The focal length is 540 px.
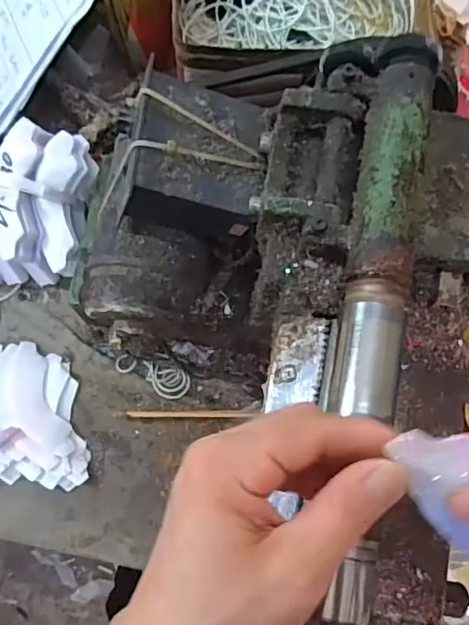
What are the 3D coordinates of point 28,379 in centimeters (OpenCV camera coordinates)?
(-20.1, 6.7, 51.8)

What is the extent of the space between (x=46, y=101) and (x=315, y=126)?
362mm

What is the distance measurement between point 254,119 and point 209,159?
47 millimetres

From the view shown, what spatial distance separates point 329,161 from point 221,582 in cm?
25.1

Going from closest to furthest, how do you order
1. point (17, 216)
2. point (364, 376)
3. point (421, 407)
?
1. point (364, 376)
2. point (421, 407)
3. point (17, 216)

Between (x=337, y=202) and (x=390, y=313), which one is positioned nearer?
(x=390, y=313)

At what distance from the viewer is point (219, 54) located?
47.1cm

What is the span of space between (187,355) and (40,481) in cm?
18.3

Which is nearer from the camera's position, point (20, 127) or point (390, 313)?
point (390, 313)

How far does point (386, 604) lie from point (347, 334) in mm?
154

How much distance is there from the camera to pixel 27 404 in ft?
1.66

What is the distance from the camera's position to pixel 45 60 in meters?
0.52

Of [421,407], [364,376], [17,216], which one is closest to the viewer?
[364,376]

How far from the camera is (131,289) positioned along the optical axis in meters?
0.39

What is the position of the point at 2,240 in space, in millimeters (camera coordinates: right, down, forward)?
(-206, -63, 485)

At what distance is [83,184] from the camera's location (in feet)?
1.65

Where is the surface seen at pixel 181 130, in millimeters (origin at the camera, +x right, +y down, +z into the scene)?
(-34, -117, 360)

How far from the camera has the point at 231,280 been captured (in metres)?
0.48

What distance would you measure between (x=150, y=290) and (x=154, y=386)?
157mm

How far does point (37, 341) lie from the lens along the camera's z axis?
0.54 metres

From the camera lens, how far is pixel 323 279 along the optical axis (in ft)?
1.10

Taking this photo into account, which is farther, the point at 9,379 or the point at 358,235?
the point at 9,379

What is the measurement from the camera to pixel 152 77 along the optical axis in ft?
1.18
